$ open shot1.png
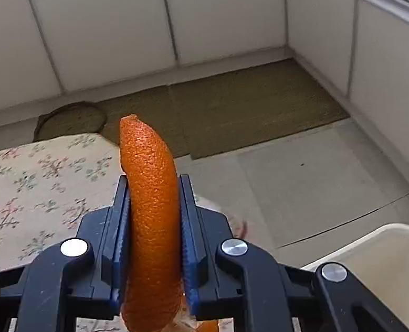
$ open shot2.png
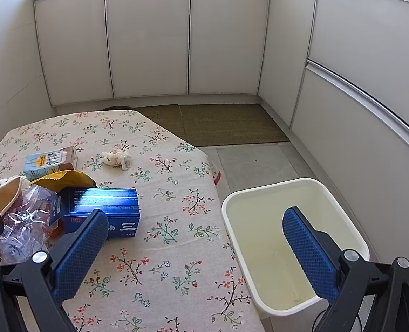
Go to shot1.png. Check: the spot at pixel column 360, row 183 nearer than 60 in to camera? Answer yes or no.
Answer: Yes.
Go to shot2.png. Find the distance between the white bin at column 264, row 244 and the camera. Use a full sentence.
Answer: Along the camera's viewing axis, the white bin at column 264, row 244 is 19.3 in out.
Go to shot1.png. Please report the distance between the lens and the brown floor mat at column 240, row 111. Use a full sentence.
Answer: The depth at the brown floor mat at column 240, row 111 is 38.2 in.
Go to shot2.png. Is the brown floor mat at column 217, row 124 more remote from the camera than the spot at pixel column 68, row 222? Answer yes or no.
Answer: Yes.
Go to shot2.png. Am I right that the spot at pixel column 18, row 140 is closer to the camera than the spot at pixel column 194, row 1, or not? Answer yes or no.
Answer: Yes.
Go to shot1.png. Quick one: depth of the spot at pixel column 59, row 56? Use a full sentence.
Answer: The photo places the spot at pixel column 59, row 56 at a depth of 35.9 in.
